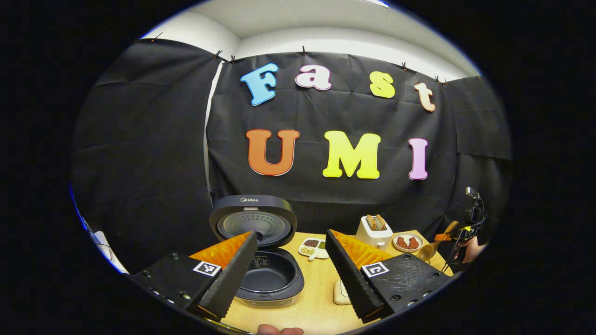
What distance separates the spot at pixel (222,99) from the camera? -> Roughly 856 millimetres.
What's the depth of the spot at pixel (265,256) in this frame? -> About 397 millimetres from the camera.
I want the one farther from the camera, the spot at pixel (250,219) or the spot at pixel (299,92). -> It's the spot at pixel (299,92).
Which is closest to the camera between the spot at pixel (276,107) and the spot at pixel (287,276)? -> It looks like the spot at pixel (287,276) is nearer.
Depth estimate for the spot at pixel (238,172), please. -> Its depth is about 894 millimetres.
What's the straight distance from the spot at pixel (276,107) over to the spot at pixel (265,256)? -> I get 883 millimetres.
